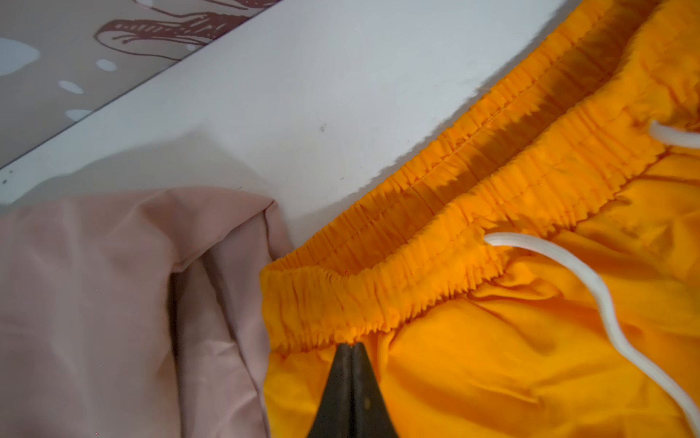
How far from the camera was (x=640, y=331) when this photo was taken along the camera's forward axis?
0.107 meters

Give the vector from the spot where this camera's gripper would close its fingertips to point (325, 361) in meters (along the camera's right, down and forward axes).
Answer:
(-0.010, 0.013, 0.020)

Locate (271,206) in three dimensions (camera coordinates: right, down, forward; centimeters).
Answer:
(-4.7, -0.4, 14.9)

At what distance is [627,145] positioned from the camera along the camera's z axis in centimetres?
10.6

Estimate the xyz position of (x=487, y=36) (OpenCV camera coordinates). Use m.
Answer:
(0.078, -0.092, 0.137)

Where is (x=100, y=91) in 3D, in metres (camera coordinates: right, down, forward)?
(-0.183, -0.084, 0.182)

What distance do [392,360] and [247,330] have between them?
3.28 inches

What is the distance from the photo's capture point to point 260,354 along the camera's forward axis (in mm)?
141

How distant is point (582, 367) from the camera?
111 mm

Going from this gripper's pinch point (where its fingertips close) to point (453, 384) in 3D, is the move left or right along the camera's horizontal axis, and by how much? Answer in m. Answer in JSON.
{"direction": "right", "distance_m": 0.052}

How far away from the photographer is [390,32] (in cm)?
14.6

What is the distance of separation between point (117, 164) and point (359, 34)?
0.602 ft

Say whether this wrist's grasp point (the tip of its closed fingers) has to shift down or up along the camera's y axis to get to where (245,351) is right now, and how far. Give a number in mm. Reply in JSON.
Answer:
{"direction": "down", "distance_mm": 24}

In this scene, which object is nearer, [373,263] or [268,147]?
[373,263]

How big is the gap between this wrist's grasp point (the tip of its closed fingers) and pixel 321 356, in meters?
0.027

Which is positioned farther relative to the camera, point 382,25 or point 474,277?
point 382,25

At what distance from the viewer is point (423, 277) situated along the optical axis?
0.119 meters

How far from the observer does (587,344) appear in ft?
0.361

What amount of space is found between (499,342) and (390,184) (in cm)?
8.8

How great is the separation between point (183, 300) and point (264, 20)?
0.168m

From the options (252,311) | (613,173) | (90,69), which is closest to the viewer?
(613,173)

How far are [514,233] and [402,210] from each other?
2.04 inches

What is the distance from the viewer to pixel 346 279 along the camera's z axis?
0.117 metres

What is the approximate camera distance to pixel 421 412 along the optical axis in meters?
0.118

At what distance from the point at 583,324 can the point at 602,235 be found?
0.038 metres

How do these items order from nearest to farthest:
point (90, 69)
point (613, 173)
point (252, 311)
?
1. point (613, 173)
2. point (252, 311)
3. point (90, 69)
